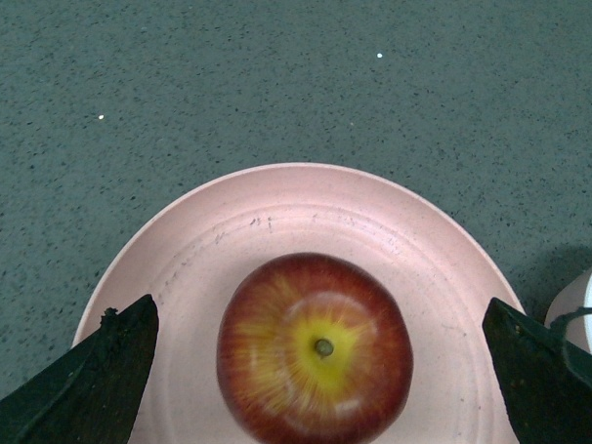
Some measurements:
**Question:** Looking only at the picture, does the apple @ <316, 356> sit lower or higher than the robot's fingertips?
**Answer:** lower

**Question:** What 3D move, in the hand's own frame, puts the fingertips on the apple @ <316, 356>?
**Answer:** 2 mm to the right, 34 mm down and 16 mm forward

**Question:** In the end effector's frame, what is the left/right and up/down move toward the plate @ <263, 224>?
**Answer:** 20 mm to the left and 37 mm down

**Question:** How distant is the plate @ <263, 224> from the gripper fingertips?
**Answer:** 126 mm

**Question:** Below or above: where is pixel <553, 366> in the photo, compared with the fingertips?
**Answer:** below

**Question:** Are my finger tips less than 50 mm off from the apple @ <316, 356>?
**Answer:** yes

